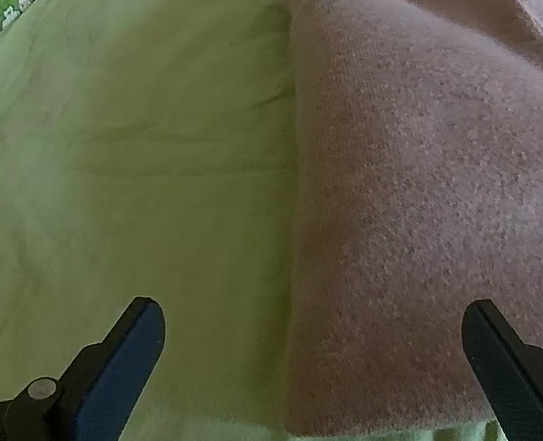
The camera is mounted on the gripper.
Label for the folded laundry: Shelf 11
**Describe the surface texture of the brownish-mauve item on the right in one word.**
Fuzzy

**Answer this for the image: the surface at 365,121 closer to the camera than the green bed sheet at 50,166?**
Yes.

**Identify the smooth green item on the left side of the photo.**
It is a piece of smooth green fabric with a few creases.

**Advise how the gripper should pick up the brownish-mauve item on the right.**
Pinch a fold of it gently and lift slowly so that whatever is beneath it isn't dragged along.

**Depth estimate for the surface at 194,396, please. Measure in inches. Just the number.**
7.1

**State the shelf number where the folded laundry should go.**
Shelf 11

